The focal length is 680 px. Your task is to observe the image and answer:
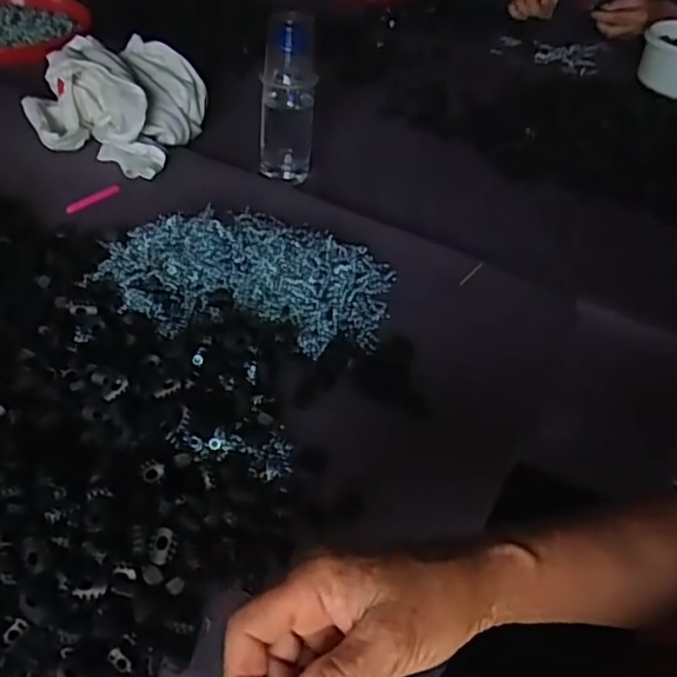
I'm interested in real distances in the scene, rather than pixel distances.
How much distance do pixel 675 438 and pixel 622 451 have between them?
0.165 ft

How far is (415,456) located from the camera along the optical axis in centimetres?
54.8

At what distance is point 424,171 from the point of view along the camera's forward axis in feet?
2.90

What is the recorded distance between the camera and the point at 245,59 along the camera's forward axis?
1065mm

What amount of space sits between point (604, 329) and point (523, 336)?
0.08 metres

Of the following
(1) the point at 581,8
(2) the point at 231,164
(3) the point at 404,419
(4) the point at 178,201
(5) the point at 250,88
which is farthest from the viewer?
(1) the point at 581,8

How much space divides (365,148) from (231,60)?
0.34 m

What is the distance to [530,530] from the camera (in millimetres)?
347

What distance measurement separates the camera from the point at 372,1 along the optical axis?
49.60 inches

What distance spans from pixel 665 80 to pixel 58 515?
1.05m

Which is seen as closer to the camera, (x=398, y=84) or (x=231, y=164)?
(x=231, y=164)

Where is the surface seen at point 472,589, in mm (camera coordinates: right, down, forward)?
(58, 109, 304)

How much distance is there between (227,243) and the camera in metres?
0.64

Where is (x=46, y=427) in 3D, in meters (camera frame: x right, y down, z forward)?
(-0.195, 0.060, 0.443)

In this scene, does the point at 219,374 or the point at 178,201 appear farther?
the point at 178,201

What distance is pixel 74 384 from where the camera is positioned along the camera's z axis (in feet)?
1.56

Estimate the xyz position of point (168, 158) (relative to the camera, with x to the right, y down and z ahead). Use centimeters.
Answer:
(-20.1, -21.3, 78.1)

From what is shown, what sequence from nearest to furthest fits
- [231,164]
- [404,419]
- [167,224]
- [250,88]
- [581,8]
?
[404,419] → [167,224] → [231,164] → [250,88] → [581,8]

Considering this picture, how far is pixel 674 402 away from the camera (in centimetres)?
68.6

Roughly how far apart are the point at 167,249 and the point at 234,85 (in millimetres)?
476

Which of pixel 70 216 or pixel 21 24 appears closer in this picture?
pixel 70 216

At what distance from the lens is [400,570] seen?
297 millimetres

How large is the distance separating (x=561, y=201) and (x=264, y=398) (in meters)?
0.53
